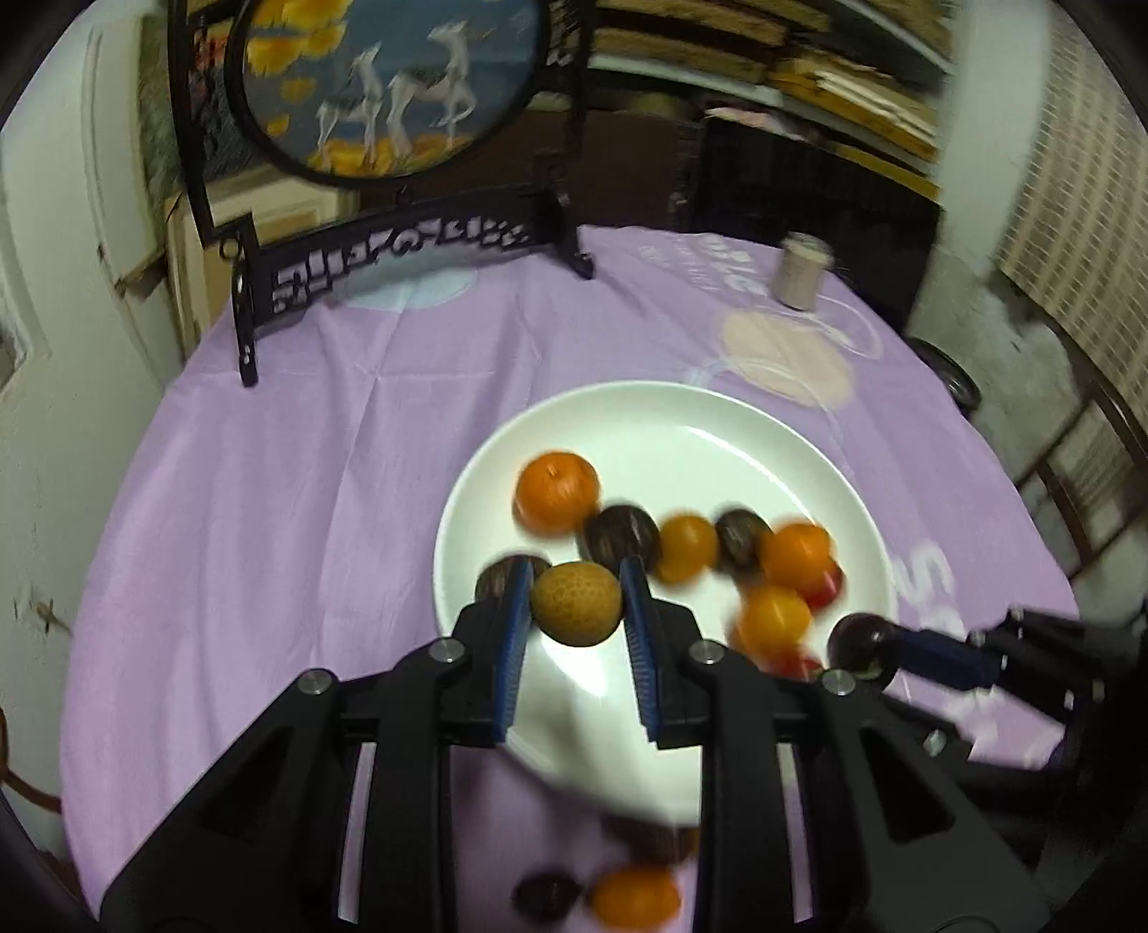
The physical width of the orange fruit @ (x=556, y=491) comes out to 4.3 cm.
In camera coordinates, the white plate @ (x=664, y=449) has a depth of 28.7 cm.
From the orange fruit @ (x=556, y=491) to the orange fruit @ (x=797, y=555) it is 12.6 cm.
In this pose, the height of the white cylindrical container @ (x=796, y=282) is 8.5 cm.
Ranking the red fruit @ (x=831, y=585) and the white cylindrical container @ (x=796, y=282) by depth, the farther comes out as the white cylindrical container.
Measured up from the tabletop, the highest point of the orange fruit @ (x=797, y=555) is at 5.3 cm.
